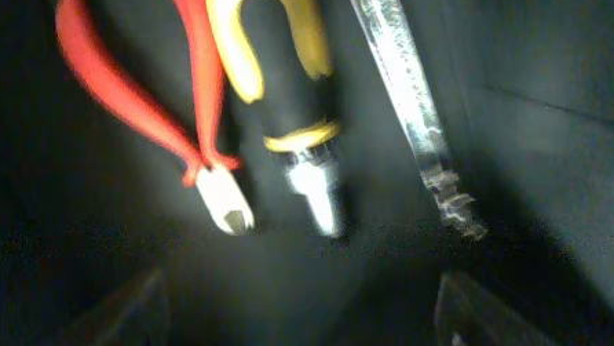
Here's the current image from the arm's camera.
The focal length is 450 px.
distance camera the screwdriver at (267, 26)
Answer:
Approximately 13.5 centimeters.
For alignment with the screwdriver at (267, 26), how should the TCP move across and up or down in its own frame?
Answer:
1.1 centimeters to the left, 4.3 centimeters up.
